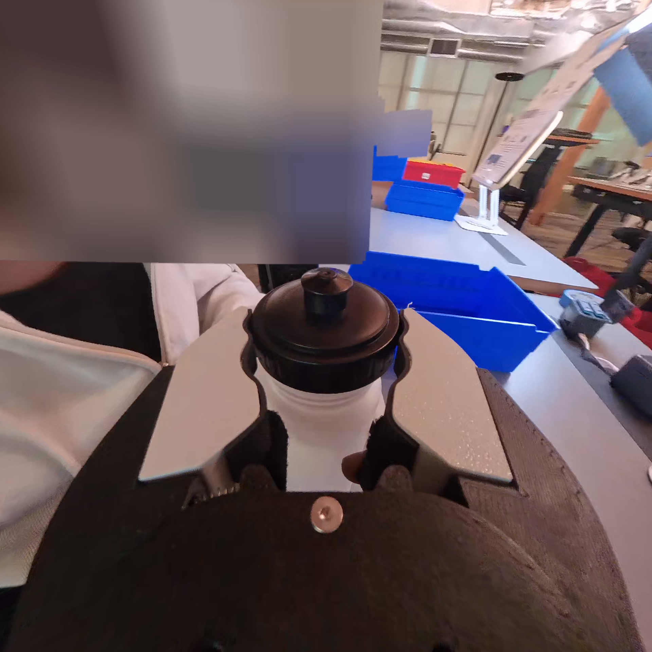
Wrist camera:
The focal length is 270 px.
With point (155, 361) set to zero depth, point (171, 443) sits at -0.211 meters.
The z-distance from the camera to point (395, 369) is 0.107 meters.
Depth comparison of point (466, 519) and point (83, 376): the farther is point (83, 376).
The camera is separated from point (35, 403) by 0.192 meters.
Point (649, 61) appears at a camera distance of 0.483 meters.
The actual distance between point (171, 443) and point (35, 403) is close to 0.210 meters.
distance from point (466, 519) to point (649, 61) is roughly 0.858 meters
